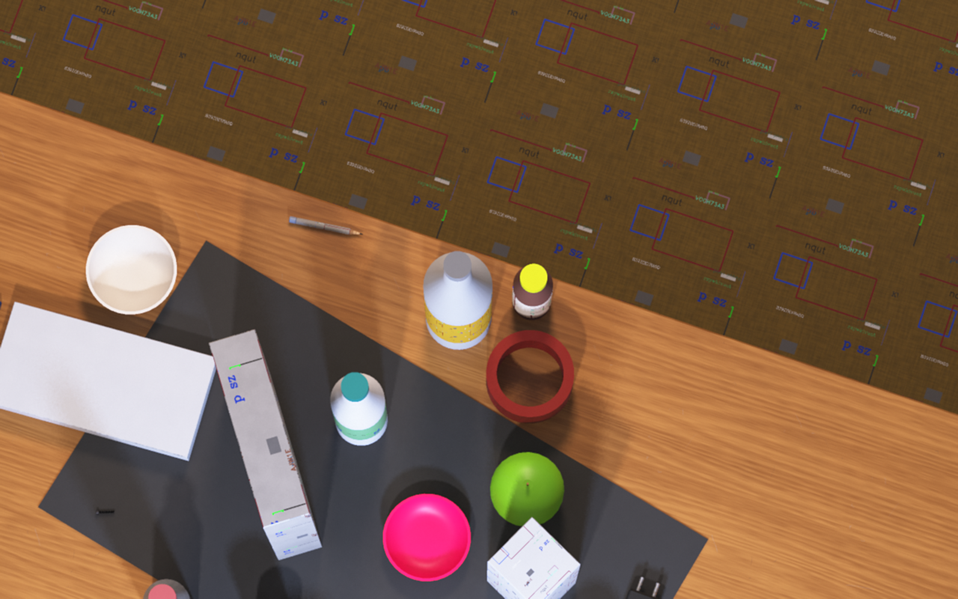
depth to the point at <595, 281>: 4.92 m
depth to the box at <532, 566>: 3.77 m
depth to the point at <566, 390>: 3.95 m
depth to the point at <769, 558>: 3.97 m
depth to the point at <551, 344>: 3.96 m
